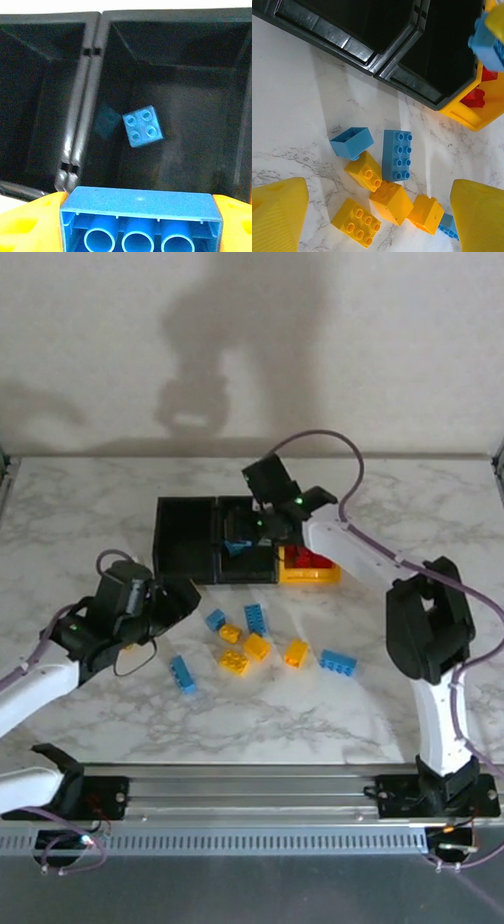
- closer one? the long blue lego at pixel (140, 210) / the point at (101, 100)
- the long blue lego at pixel (140, 210)
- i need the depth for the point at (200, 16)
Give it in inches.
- 5.3 inches
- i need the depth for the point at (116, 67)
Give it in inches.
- 7.1 inches
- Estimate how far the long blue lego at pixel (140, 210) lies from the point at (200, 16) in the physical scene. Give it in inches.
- 5.1 inches
